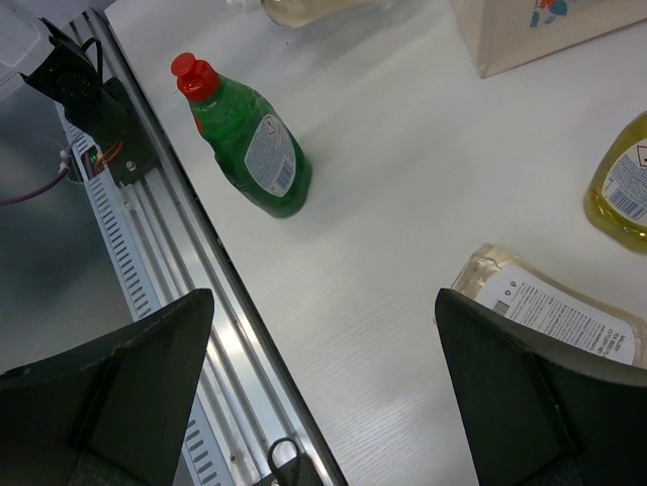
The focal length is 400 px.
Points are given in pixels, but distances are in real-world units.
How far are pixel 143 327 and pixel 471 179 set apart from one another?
375 millimetres

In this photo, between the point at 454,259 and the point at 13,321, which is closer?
the point at 454,259

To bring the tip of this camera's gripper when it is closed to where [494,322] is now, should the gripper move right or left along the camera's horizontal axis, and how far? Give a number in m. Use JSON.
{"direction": "right", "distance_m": 0.047}

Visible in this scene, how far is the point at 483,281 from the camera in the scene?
0.332m

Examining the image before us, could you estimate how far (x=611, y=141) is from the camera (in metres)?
0.380

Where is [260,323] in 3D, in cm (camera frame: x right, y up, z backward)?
(-7.4, -8.4, -43.7)

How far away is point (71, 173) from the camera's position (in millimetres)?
588

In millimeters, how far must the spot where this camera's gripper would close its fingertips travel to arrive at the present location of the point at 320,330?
265

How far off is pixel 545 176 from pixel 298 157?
0.826 ft

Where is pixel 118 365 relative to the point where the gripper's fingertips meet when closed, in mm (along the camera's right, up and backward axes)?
(-43, -6, 65)

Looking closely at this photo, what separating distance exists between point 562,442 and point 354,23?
0.557m

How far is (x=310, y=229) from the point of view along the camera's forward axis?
445 millimetres

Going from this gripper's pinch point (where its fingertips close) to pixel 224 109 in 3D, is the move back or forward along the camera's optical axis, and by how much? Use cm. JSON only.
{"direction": "forward", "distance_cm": 16.5}

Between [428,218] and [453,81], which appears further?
[453,81]

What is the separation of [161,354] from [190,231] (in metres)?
0.414

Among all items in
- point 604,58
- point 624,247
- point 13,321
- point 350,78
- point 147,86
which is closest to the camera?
point 624,247

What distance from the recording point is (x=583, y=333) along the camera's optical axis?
0.972 ft

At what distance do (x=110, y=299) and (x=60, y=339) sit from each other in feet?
0.282

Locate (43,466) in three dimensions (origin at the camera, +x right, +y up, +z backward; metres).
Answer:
(-0.047, -0.036, -0.065)

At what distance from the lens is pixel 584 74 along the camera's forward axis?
0.408 meters

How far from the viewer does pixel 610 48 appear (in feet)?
1.340

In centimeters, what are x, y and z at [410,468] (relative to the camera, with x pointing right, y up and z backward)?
(7.3, -19.4, -34.5)

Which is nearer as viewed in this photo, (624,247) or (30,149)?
(624,247)

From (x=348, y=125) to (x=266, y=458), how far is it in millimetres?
372

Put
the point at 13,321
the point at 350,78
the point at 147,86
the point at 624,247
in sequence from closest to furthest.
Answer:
the point at 624,247 < the point at 350,78 < the point at 13,321 < the point at 147,86

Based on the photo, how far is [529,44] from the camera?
1.348 ft

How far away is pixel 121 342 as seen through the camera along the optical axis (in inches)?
3.65
